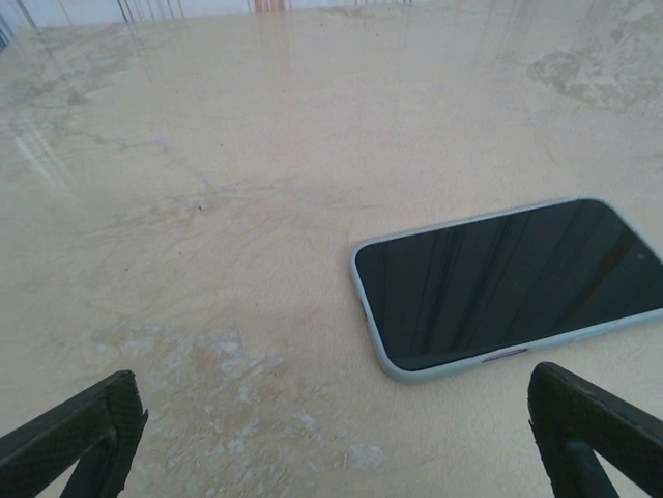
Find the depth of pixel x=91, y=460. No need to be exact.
~8 centimetres
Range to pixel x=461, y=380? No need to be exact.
~18 centimetres
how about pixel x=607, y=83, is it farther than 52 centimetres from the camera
no
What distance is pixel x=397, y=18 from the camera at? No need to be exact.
~38 centimetres
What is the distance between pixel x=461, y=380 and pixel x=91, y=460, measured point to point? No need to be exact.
~14 centimetres
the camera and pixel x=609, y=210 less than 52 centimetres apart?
yes
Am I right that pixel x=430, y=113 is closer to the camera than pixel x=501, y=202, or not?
no
